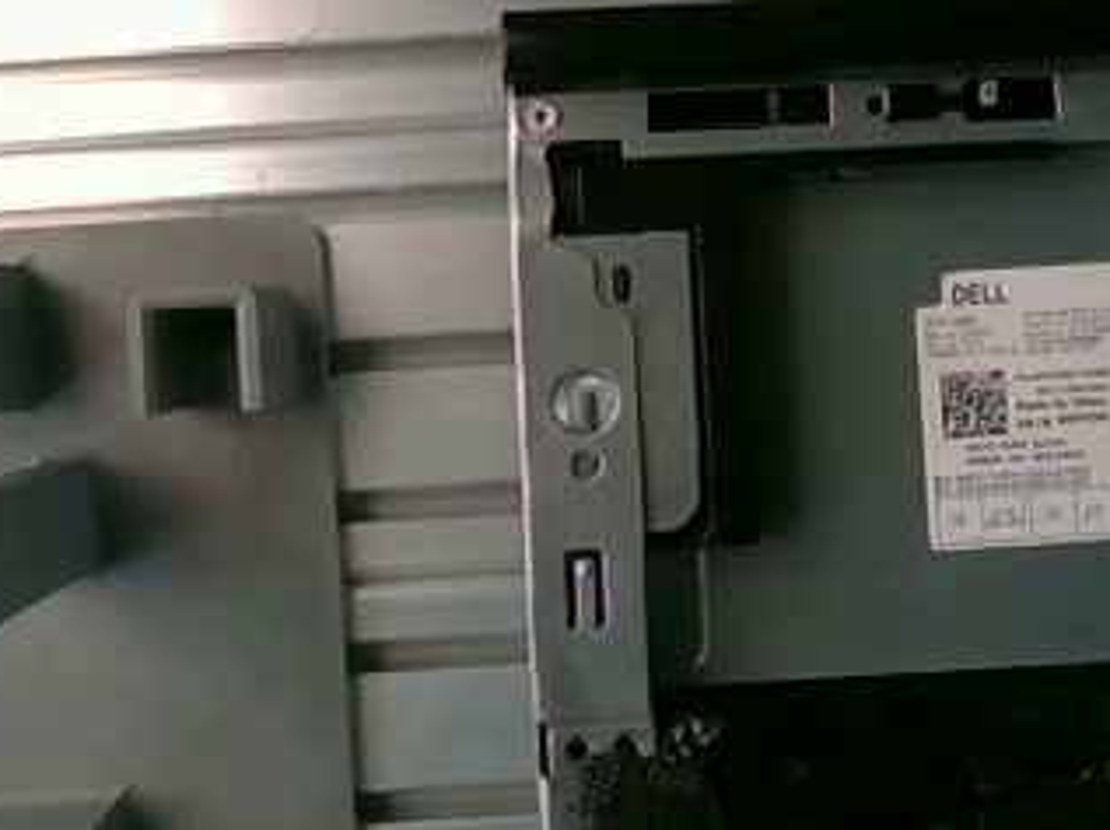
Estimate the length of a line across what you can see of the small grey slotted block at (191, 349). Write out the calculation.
Actual size ≈ 4.2 cm
Edges: (130, 352), (298, 346)
Size in the image = √((298 - 130)² + (352 - 346)²) = 168 px
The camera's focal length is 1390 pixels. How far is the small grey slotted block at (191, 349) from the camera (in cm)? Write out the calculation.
Depth = focal length × actual size / size in the image = 1390 × 4.2 / 168 = 34.8 cm
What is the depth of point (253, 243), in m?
0.366
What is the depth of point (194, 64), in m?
0.370
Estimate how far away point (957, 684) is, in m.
0.349
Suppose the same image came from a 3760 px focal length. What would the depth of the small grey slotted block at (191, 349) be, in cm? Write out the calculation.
Depth = focal length × actual size / size in the image = 3760 × 4.2 / 168 = 94.0 cm
